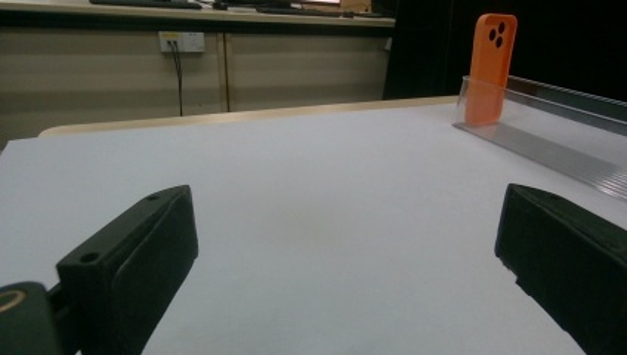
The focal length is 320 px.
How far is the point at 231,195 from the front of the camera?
283 millimetres

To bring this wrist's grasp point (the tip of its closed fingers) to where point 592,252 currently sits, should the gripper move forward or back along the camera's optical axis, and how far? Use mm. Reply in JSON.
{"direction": "back", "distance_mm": 50}

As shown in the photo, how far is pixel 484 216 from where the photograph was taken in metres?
0.283

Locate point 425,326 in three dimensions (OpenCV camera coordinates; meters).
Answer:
(0.064, 0.086, 0.184)

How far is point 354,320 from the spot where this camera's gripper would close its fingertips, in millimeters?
104

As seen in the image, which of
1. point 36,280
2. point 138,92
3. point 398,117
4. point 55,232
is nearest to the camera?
point 36,280

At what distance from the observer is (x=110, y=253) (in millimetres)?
62

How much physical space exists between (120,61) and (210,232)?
1.297 m

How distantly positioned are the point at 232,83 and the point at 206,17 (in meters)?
0.311

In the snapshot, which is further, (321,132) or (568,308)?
(321,132)

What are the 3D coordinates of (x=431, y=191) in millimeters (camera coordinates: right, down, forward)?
(114, 13, 314)

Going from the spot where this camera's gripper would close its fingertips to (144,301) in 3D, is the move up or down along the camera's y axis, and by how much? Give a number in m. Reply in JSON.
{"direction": "down", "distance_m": 0.019}

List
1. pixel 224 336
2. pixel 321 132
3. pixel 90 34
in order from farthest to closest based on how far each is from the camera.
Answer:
pixel 90 34, pixel 321 132, pixel 224 336

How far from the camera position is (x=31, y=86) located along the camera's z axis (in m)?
1.139

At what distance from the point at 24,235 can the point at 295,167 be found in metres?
0.220

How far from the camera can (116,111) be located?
51.28 inches

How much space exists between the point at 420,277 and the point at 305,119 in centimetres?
29.6

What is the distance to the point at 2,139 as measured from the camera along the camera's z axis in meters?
1.163

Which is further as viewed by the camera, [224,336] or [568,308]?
[224,336]

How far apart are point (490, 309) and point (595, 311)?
0.501 feet

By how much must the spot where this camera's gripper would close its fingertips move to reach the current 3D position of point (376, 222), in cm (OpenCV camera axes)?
(4.2, 3.0, 15.2)

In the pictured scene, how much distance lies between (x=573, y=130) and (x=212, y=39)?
1.362 metres

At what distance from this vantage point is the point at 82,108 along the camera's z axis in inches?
48.85

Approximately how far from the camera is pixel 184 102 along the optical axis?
1.433 metres

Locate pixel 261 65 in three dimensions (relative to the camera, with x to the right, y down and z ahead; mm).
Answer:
(-254, -535, 1532)

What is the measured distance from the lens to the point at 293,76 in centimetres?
163.9
